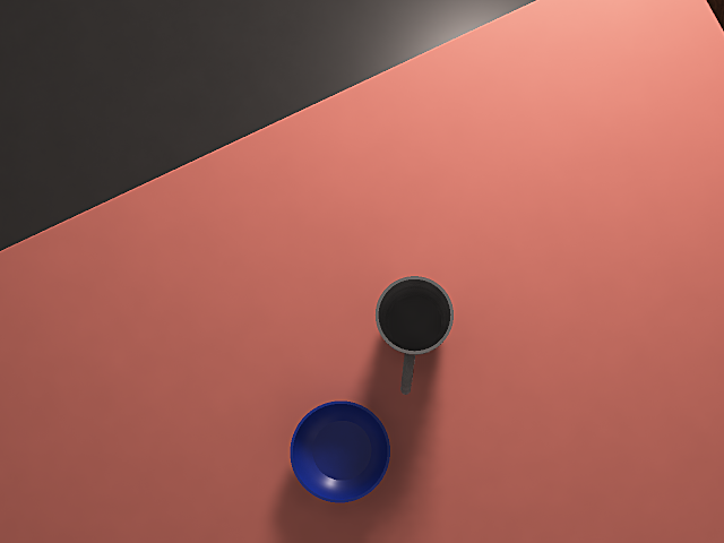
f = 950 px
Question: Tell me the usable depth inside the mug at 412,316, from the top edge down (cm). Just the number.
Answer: 8

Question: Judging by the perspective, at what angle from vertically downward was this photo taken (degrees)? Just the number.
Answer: 9

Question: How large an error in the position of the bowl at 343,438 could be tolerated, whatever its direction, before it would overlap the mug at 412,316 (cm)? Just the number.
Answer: 4

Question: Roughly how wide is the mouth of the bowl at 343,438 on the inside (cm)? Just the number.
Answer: 9

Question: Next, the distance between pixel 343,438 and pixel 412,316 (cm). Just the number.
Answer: 14

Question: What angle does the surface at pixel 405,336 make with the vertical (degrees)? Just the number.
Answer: 90

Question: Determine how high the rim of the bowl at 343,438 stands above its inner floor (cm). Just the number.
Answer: 2

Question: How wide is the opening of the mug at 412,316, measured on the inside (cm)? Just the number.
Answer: 7

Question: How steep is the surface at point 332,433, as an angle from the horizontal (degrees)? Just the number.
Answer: 0

